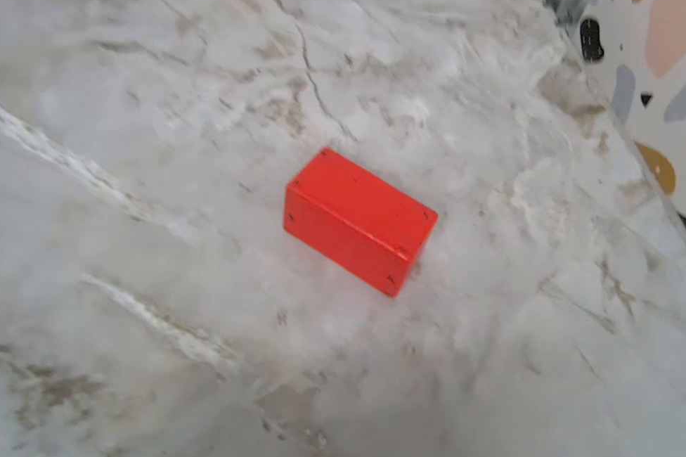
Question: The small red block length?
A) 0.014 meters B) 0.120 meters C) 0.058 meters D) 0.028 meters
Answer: C) 0.058 meters

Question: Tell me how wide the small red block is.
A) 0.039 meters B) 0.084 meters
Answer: A) 0.039 meters

